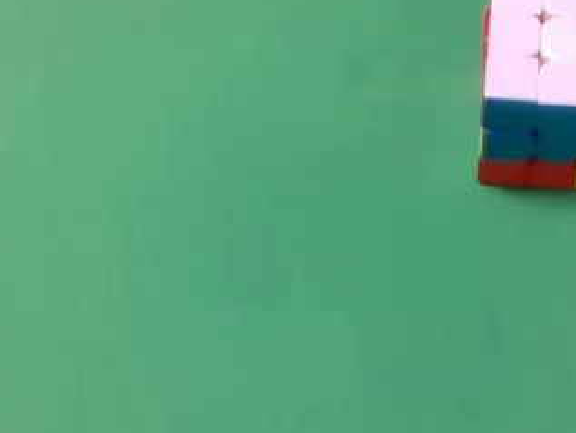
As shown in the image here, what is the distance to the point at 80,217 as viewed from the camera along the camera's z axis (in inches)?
16.60

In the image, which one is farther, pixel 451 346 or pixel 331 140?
pixel 331 140

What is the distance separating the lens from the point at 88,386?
38.8 centimetres

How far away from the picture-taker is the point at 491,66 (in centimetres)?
37.4

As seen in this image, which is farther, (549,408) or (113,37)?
(113,37)

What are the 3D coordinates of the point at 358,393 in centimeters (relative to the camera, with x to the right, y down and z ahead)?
(2.4, 6.1, 37.7)

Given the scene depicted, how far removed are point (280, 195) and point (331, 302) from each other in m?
0.049

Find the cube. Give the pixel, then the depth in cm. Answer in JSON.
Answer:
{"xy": [564, 80], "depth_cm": 36.8}

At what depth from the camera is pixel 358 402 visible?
37.5 cm

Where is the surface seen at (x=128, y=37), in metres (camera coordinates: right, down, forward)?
(-0.066, -0.074, 0.461)

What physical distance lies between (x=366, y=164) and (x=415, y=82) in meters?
0.043

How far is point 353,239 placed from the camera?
0.406 m

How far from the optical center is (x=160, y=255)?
410 mm

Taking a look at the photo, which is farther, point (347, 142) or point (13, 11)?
point (13, 11)

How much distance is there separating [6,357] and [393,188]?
0.152 metres

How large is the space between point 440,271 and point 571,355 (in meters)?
0.055

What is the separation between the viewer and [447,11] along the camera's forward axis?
1.487 feet

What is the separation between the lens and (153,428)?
0.378 meters
